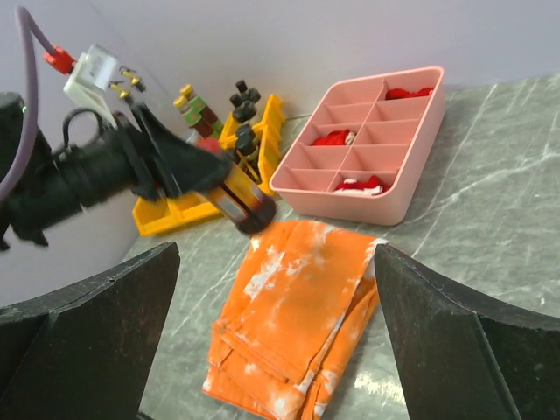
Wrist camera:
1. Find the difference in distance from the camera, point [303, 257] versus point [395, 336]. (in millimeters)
Point [303, 257] is 420mm farther back.
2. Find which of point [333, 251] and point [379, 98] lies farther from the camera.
Point [379, 98].
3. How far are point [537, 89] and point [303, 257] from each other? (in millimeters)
485mm or so.
